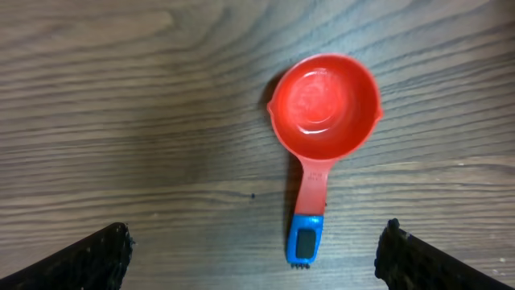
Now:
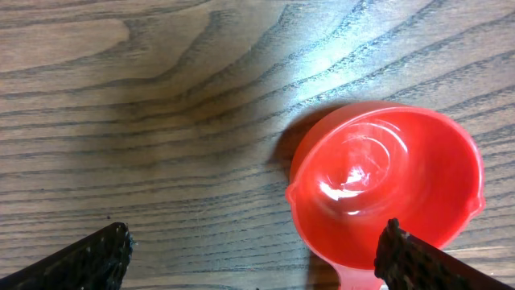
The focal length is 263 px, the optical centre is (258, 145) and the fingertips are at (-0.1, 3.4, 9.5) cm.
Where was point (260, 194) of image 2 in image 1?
[254, 124]
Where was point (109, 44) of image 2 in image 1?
[161, 28]
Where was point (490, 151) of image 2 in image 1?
[403, 94]
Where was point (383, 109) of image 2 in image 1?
[317, 56]
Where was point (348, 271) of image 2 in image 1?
[309, 162]
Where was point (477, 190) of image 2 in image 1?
[378, 104]
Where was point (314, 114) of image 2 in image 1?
[286, 69]
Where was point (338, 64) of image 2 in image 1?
[302, 39]
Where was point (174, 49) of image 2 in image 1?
[201, 30]
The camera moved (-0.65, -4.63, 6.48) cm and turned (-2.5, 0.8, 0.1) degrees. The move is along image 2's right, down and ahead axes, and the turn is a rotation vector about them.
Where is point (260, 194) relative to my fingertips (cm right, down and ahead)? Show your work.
Same point in image 1: (254, 124)
Lens distortion: small
Without the rotation = (254, 124) rotated by (2.5, -0.8, -0.1) degrees = (250, 112)
Parallax in y = 112 - 194 = -82 px
Pixels from centre = 112 - 145 = -33 px
Depth = (focal length * move down - pixels from centre * move ahead) / parallax = (263 * (-4.63) - (-33) * 6.48) / (-82) = (-1217.69 - (-213.84)) / (-82) = -1003.85 / (-82) = 12.2 cm
Right of the camera = (x - centre x) * depth / focal length = (260 - 258) * 12.2 / 263 = 0.1 cm
Down from the camera = (y - centre y) * depth / focal length = (194 - 145) * 12.2 / 263 = 2.3 cm
From the fingertips = (right, down, depth) - fingertips = (0.1, 2.3, 12.2) - (-0.1, 3.4, 9.5) = (0.2, -1.1, 2.7) cm
Between the fingers? no
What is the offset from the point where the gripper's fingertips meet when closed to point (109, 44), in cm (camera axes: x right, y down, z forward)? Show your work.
Same point in image 1: (161, 28)
Lens distortion: small
Without the rotation = (161, 28) rotated by (2.5, -0.8, -0.1) degrees = (155, 13)
Parallax in x = 155 - 109 = 46 px
Pixels from centre = 155 - 258 = -103 px
Depth = (focal length * move right - pixels from centre * move ahead) / parallax = (263 * (-0.65) - (-103) * 6.48) / 46 = (-170.95 - (-667.44)) / 46 = 496.49 / 46 = 10.8 cm
Right of the camera = (x - centre x) * depth / focal length = (109 - 258) * 10.8 / 263 = -6.1 cm
Down from the camera = (y - centre y) * depth / focal length = (44 - 145) * 10.8 / 263 = -4.1 cm
From the fingertips = (right, down, depth) - fingertips = (-6.1, -4.1, 10.8) - (-0.1, 3.4, 9.5) = (-6.0, -7.5, 1.3) cm
Between the fingers? no
